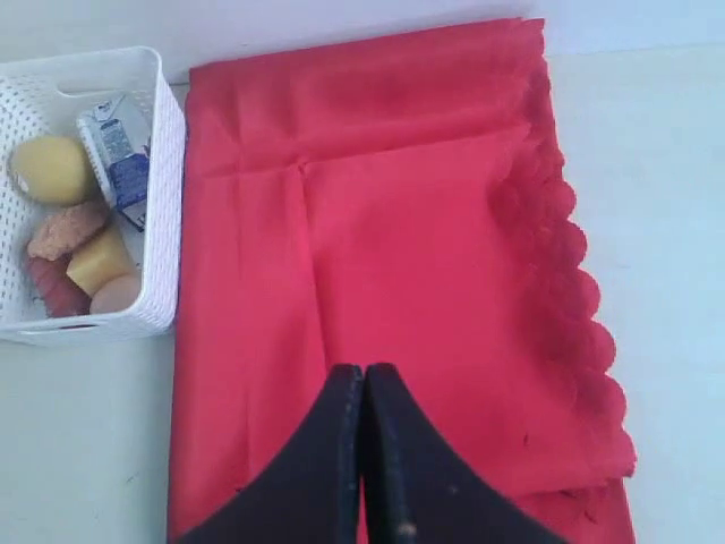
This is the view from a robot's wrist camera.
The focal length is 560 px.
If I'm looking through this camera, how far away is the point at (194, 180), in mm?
460
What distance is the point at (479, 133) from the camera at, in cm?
45.5
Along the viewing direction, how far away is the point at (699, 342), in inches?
15.6
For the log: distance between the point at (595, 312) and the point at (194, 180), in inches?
12.7
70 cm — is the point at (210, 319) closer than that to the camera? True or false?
true
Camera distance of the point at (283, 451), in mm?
82
